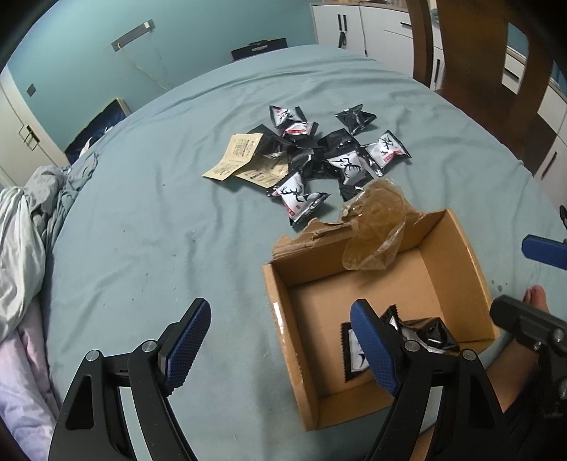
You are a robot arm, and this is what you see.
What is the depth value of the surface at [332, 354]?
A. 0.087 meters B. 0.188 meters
B. 0.188 meters
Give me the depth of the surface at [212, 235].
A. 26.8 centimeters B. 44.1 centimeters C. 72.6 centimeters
A. 26.8 centimeters
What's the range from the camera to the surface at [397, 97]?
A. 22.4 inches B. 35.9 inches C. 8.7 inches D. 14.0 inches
D. 14.0 inches
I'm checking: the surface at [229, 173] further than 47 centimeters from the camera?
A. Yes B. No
B. No
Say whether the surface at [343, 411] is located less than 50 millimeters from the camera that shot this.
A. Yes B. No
B. No
